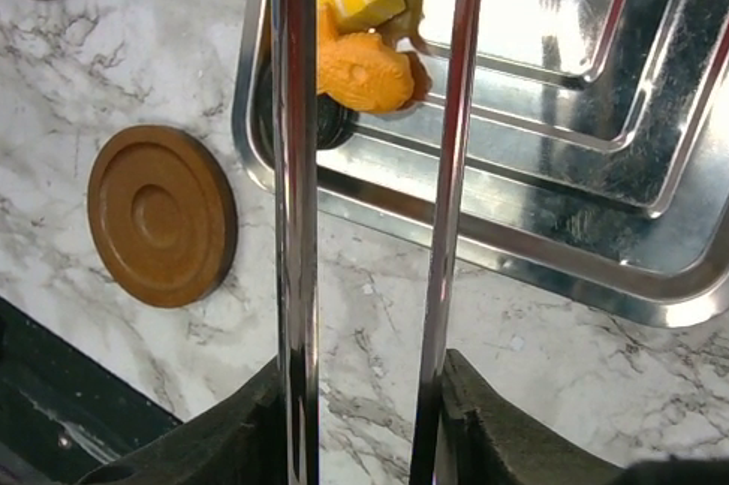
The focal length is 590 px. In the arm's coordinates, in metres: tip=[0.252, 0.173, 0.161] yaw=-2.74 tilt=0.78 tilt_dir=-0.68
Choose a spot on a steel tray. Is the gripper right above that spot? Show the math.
Steel tray: at (632, 289)
Where the gripper would land: (505, 265)
Gap right in the image ≈ 0.057 m
Gap up in the image ≈ -0.007 m
Image right, in the arm's axes = (cos(yaw), sin(yaw)) = (cos(-2.74), sin(-2.74)) = (-0.920, -0.391)
Image up, in the arm's axes = (-sin(yaw), cos(yaw)) = (0.391, -0.920)
Move = gap right * image right + gap up * image up = 0.057 * (-0.920, -0.391) + (-0.007) * (0.391, -0.920) = (-0.055, -0.016) m
New position = tip + move = (0.252, 0.173) + (-0.055, -0.016) = (0.197, 0.157) m
Distance to move = sqrt((-0.055)^2 + (-0.016)^2) = 0.057 m
Lined up (within 0.02 m)? 0.057 >= 0.02, so no
